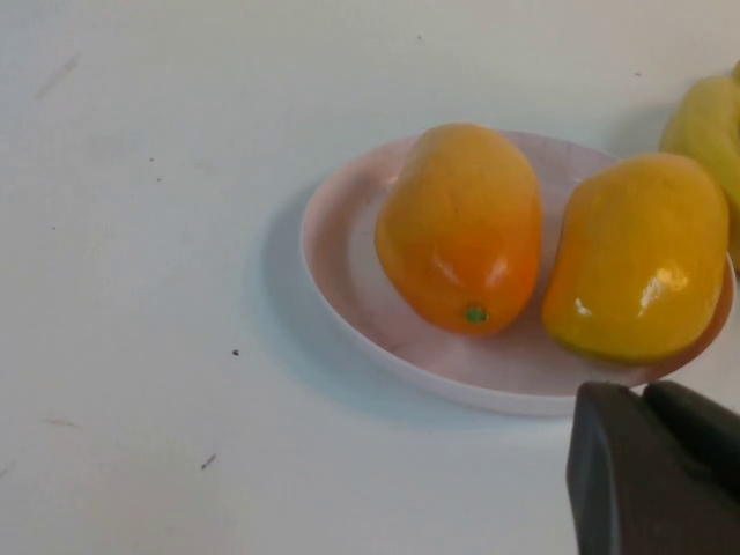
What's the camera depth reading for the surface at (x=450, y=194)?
10 inches.
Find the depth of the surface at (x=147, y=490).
9 inches.
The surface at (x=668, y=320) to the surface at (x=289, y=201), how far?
8 inches.
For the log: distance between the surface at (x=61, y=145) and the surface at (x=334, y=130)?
6 inches.
